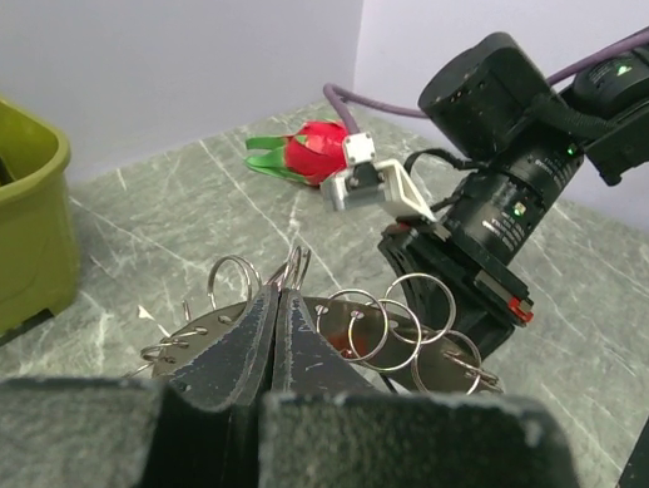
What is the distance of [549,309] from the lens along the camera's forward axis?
1.863ft

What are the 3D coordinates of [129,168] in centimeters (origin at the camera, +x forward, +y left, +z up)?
(72.4, 29.4, 11.3)

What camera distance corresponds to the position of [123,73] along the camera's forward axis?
66.2 centimetres

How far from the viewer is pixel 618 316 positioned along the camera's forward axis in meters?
0.57

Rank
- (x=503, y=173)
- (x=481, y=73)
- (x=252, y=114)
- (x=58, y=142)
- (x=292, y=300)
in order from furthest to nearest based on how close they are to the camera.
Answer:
(x=252, y=114)
(x=58, y=142)
(x=503, y=173)
(x=481, y=73)
(x=292, y=300)

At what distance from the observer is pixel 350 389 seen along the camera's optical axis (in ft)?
0.25

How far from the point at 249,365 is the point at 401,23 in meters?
0.92

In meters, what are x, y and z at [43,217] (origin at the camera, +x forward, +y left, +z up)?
(0.416, 0.246, 0.023)

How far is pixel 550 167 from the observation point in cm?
33.6

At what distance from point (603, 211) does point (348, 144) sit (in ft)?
2.06

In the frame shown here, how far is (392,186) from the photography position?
328 mm

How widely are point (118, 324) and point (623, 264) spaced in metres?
0.62

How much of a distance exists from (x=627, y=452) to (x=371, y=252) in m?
0.32

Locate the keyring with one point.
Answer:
[385,326]

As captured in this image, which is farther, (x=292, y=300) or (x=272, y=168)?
(x=272, y=168)

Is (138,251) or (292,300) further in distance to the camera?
(138,251)

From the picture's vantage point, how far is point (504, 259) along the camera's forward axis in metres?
0.34

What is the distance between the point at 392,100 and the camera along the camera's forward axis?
38.18 inches
